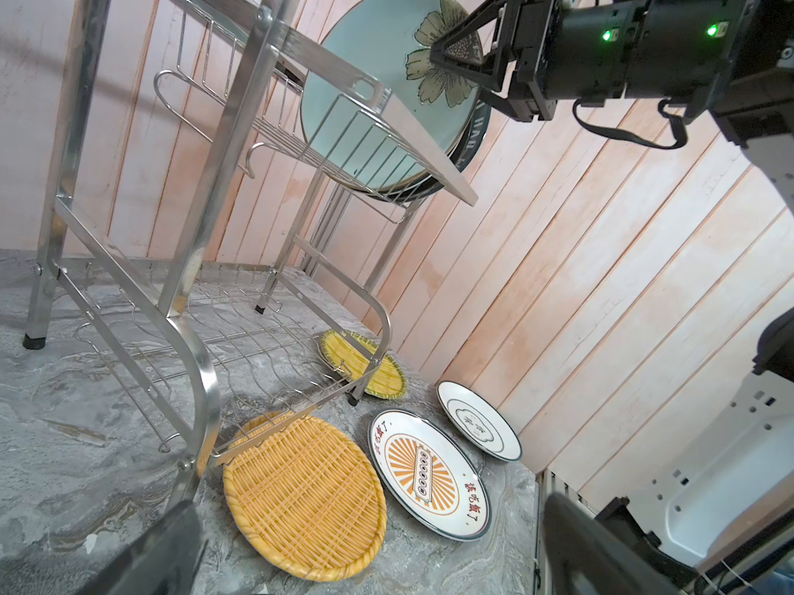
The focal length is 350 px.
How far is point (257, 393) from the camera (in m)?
0.45
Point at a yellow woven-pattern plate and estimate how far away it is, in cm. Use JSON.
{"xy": [306, 502], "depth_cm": 34.7}
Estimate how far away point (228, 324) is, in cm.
53.4
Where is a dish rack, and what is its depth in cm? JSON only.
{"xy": [182, 332], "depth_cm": 23.0}
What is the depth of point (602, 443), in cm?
69.6
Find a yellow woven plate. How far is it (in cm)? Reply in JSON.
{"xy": [388, 384], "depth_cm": 62.5}
